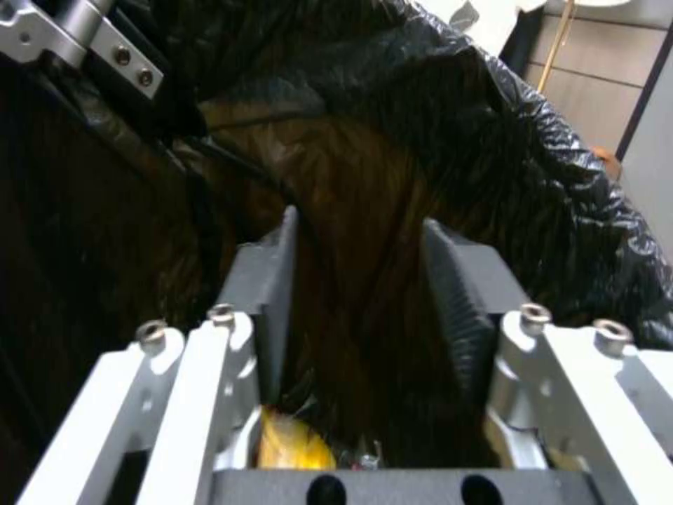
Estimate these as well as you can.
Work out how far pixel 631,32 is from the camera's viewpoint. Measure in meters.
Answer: Estimated at 1.036 meters.
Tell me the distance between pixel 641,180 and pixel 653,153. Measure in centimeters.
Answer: Approximately 6.3 centimeters.
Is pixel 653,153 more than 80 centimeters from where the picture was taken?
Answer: yes
